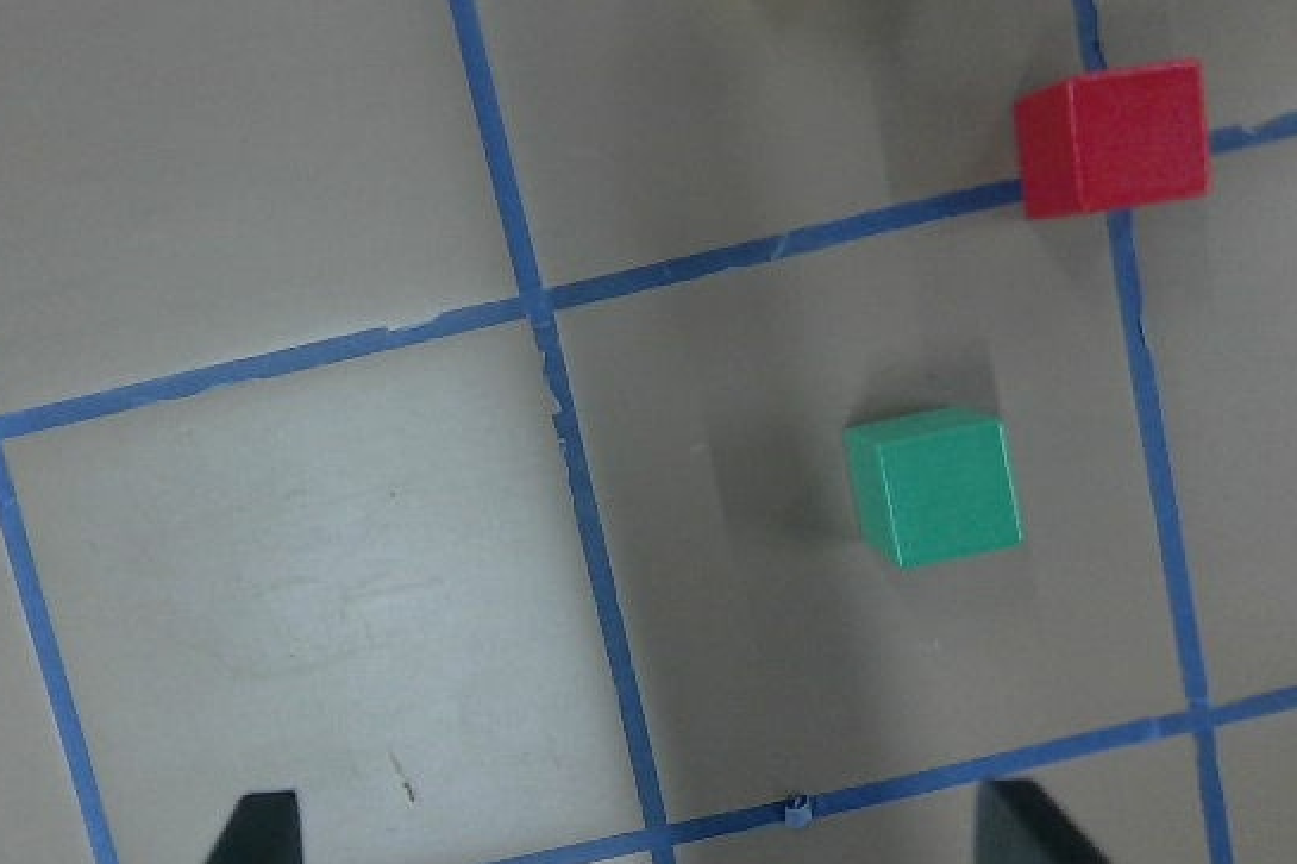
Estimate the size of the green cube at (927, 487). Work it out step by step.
True span ~ 5.9 cm
Edges: (858, 501), (1010, 471)
Apparent span = sqrt((1010 - 858)**2 + (501 - 471)**2) = 155 px
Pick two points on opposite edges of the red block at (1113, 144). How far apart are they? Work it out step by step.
True span ~ 4.9 cm
Edges: (1103, 72), (1123, 206)
Apparent span = sqrt((1123 - 1103)**2 + (206 - 72)**2) = 135 px
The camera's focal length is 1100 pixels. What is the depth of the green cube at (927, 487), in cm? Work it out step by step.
Depth = focal length * true span / apparent span = 1100 * 5.9 / 155 = 41.9 cm
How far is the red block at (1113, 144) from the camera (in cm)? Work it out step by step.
Depth = focal length * true span / apparent span = 1100 * 4.9 / 135 = 39.9 cm
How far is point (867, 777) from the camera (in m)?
0.480
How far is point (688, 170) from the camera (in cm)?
45.0
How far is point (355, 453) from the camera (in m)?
0.464
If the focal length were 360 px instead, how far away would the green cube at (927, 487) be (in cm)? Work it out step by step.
Depth = focal length * true span / apparent span = 360 * 5.9 / 155 = 13.7 cm
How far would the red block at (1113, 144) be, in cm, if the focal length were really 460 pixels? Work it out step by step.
Depth = focal length * true span / apparent span = 460 * 4.9 / 135 = 16.7 cm
